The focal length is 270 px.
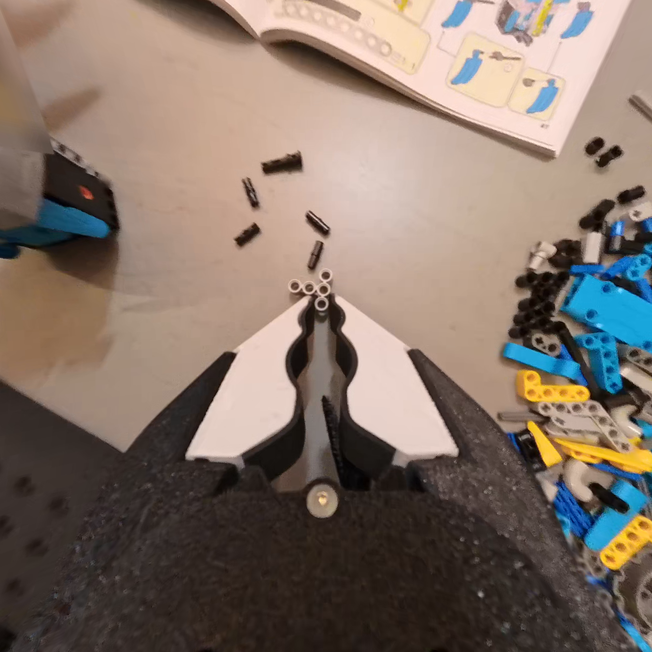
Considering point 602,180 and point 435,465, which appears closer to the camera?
point 435,465

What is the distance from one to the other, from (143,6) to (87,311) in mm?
190

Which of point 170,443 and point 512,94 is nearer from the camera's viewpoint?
point 170,443

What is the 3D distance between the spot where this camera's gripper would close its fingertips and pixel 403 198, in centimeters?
7.5

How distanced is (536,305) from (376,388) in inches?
4.74

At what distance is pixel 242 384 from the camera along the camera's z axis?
0.082 m

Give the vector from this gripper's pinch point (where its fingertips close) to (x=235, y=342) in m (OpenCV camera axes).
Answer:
(-0.052, 0.025, 0.008)

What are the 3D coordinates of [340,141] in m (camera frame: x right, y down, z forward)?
(0.008, -0.109, 0.161)

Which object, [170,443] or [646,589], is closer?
[170,443]

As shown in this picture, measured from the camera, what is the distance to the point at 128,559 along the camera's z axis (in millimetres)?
44

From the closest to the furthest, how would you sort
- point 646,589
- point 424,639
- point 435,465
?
point 424,639 < point 435,465 < point 646,589

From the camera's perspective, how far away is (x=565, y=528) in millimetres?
142

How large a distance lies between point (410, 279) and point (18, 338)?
0.776ft

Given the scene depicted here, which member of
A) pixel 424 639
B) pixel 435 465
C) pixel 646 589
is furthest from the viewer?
pixel 646 589

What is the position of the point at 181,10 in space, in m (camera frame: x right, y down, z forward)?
(-0.088, -0.193, 0.167)

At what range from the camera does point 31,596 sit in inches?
5.47

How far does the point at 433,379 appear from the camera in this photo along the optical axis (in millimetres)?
83

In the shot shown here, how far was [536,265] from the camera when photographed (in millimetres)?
148

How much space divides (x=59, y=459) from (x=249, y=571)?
16.8 centimetres

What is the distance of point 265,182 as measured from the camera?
0.162 m

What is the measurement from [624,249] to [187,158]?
0.249 m

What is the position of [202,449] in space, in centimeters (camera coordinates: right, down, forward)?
(-2.9, 2.9, 6.4)

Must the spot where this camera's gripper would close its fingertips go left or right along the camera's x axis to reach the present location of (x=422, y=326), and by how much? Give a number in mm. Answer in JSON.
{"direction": "right", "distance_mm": 56}

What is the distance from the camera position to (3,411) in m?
0.151

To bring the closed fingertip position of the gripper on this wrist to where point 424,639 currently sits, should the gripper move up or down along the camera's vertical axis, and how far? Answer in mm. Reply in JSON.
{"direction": "down", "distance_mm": 58}

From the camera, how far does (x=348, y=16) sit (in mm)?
148

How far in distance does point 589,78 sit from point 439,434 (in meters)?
0.219
